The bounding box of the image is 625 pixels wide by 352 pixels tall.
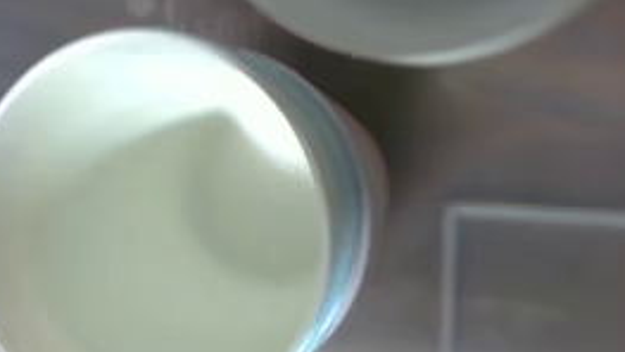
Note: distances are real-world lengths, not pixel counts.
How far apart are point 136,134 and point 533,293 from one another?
0.134 m

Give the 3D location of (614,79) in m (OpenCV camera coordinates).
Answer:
(0.091, -0.029, 0.237)

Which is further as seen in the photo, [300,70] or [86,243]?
[300,70]

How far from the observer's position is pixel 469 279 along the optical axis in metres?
0.251

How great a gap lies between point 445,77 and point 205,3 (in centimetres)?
8.5

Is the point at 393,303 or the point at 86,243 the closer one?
the point at 86,243

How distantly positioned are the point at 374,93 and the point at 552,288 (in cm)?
8.2

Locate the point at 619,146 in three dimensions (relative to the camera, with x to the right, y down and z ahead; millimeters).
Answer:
(92, -9, 238)

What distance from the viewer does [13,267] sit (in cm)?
16.1

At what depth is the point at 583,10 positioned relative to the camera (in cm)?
23.8

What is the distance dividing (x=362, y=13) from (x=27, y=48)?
0.445ft

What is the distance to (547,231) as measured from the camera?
244 millimetres

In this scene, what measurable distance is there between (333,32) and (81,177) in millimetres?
73

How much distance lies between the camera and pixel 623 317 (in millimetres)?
241

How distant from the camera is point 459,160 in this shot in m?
0.249

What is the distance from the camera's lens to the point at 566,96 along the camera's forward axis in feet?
0.789

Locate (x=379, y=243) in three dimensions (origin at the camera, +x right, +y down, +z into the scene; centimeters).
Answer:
(2.1, 2.2, 25.6)

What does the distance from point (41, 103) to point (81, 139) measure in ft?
0.070

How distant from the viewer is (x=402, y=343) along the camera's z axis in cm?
25.7

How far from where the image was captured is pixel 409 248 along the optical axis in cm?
25.4
